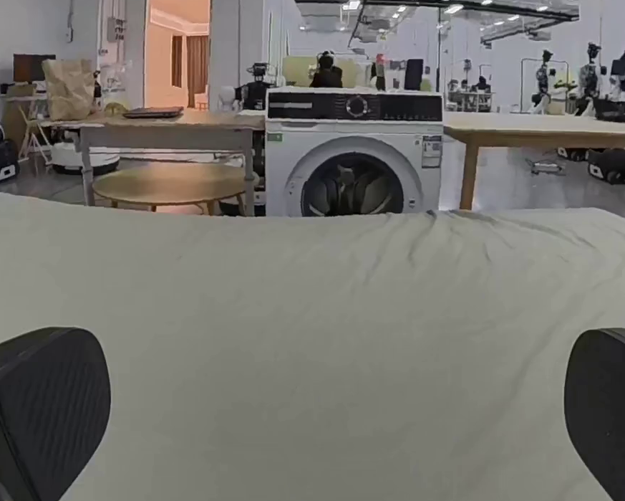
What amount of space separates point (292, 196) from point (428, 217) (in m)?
0.576

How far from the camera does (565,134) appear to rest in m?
1.185

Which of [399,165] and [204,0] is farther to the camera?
[204,0]

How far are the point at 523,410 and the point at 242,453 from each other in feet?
0.835

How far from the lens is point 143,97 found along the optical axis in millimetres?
5848

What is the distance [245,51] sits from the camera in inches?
221.84

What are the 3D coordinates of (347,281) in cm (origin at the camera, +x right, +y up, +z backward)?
(5.2, -4.7, -62.0)

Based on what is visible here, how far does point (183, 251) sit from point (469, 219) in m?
0.596

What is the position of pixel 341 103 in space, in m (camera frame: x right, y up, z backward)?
(0.091, 0.455, -1.210)

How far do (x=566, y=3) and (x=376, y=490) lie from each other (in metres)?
9.108

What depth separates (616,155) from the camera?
317.8cm

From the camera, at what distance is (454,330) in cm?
48.7

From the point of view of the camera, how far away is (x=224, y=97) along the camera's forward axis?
259.2 cm

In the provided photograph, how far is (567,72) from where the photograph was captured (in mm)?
5269

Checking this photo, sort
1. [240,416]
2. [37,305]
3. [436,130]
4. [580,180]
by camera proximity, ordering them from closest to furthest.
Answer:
[240,416], [37,305], [436,130], [580,180]

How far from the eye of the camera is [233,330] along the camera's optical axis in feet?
1.634

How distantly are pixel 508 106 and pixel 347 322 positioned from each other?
7526mm

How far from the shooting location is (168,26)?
6022 mm

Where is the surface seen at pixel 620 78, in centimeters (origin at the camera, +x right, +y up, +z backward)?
(309.4, 149.7, -302.1)

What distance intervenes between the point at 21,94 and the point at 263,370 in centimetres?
521.3

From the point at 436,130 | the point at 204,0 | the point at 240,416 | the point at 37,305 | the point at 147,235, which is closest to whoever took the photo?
the point at 240,416

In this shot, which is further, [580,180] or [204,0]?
[204,0]

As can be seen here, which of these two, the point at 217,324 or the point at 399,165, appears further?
the point at 399,165
